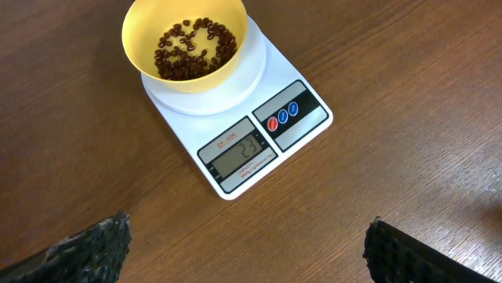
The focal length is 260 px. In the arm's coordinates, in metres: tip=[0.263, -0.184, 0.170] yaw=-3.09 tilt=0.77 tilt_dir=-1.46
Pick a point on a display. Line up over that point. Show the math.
Display: pixel (246, 148)
Going straight down, the gripper lands at: (259, 228)
Offset right in the picture ≈ -0.014 m
Offset up in the picture ≈ 0.080 m
Picture right, in the arm's axes = (cos(yaw), sin(yaw)) = (cos(-3.09), sin(-3.09)) = (-0.999, -0.052)
Picture up, in the arm's axes = (-sin(yaw), cos(yaw)) = (0.052, -0.999)
Move = offset right × picture right + offset up × picture up = -0.014 × (-0.999, -0.052) + 0.080 × (0.052, -0.999) = (0.018, -0.079) m
New position = tip + move = (0.263, -0.184) + (0.018, -0.079) = (0.281, -0.263) m
Length of the move = √(0.018² + (-0.079)²) = 0.081 m
Lined up already (within 0.02 m)? 0.081 ≥ 0.02, so no
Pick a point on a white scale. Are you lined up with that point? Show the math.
White scale: pixel (243, 124)
Going straight down, the gripper lands at: (259, 228)
Offset right in the picture ≈ -0.018 m
Offset up in the picture ≈ 0.106 m
Picture right, in the arm's axes = (cos(yaw), sin(yaw)) = (cos(-3.09), sin(-3.09)) = (-0.999, -0.052)
Picture up, in the arm's axes = (-sin(yaw), cos(yaw)) = (0.052, -0.999)
Move = offset right × picture right + offset up × picture up = -0.018 × (-0.999, -0.052) + 0.106 × (0.052, -0.999) = (0.023, -0.105) m
New position = tip + move = (0.263, -0.184) + (0.023, -0.105) = (0.286, -0.289) m
Length of the move = √(0.023² + (-0.105)²) = 0.107 m
Lined up (within 0.02 m)? 0.107 ≥ 0.02, so no
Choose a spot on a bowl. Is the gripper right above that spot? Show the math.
Bowl: pixel (152, 16)
Going straight down, the gripper lands at: (259, 228)
Offset right in the picture ≈ -0.111 m
Offset up in the picture ≈ 0.208 m
Picture right, in the arm's axes = (cos(yaw), sin(yaw)) = (cos(-3.09), sin(-3.09)) = (-0.999, -0.052)
Picture up, in the arm's axes = (-sin(yaw), cos(yaw)) = (0.052, -0.999)
Move = offset right × picture right + offset up × picture up = -0.111 × (-0.999, -0.052) + 0.208 × (0.052, -0.999) = (0.122, -0.202) m
New position = tip + move = (0.263, -0.184) + (0.122, -0.202) = (0.385, -0.386) m
Length of the move = √(0.122² + (-0.202)²) = 0.236 m
Lined up (within 0.02 m)? 0.236 ≥ 0.02, so no
